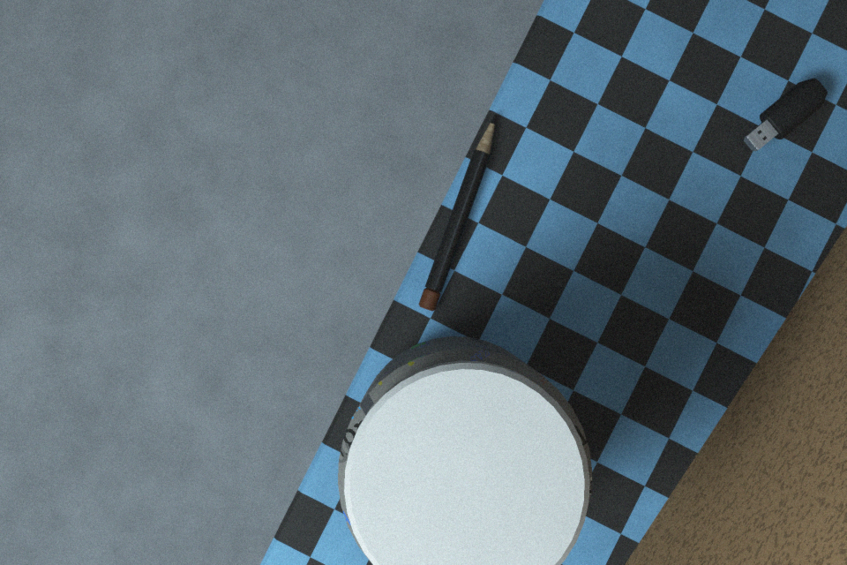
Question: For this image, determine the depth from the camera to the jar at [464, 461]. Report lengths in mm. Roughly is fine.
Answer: 366 millimeters

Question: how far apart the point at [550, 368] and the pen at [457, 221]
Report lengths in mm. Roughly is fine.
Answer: 79 millimeters

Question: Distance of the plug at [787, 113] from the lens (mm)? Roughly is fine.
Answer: 489 millimeters

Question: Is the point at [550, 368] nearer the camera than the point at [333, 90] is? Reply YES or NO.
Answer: YES

